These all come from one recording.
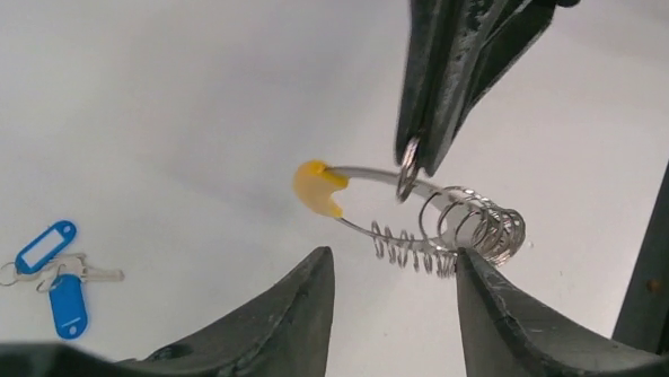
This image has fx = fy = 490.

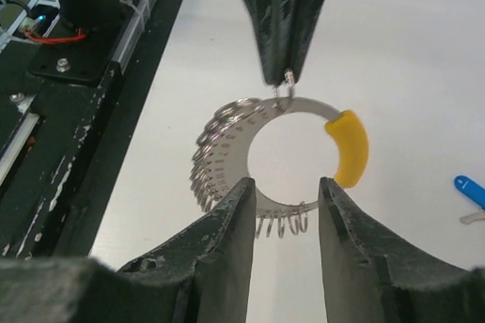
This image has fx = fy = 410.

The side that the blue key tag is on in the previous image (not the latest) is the left.
